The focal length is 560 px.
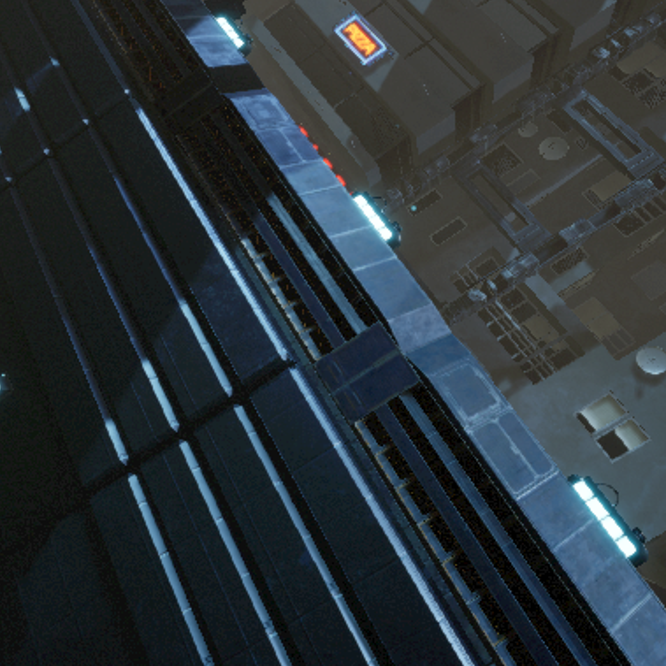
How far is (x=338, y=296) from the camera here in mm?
8449

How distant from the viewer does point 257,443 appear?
303 inches

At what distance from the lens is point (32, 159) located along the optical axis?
32.2ft

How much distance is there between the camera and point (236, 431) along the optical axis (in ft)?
25.5

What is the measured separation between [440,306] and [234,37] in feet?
33.5

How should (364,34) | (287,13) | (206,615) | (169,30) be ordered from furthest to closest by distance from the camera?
1. (287,13)
2. (364,34)
3. (169,30)
4. (206,615)

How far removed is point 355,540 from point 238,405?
235 centimetres

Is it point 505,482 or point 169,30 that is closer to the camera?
point 505,482

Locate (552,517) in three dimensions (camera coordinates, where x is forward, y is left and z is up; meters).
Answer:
(7.48, -2.64, -2.25)

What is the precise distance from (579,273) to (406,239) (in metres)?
6.17

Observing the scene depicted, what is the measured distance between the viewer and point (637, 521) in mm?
17972

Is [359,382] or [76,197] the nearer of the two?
[359,382]

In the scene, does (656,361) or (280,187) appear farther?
(656,361)

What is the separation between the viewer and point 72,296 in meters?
8.84

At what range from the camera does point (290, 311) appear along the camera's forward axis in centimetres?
852

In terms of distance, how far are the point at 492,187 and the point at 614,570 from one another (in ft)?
47.9

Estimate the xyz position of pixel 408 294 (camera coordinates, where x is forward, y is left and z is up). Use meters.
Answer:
(8.69, -1.09, 0.61)

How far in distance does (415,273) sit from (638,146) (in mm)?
7833

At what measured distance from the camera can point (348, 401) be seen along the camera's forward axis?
800 cm

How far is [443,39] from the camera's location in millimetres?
19909

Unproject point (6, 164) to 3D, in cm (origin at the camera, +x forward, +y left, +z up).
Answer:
(1000, 633, 327)

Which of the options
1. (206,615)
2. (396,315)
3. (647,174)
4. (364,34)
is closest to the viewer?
(206,615)

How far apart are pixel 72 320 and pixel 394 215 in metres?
15.1
